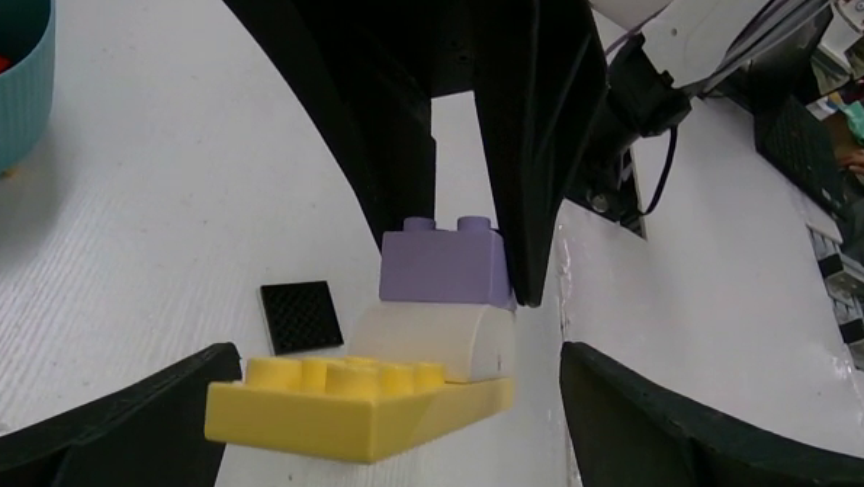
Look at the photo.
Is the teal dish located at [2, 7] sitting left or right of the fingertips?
Left
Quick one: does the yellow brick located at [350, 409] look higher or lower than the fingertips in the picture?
Lower
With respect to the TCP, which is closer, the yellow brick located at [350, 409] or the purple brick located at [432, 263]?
The purple brick
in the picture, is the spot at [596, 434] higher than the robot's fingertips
No
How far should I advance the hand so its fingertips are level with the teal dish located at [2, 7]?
20.5 cm
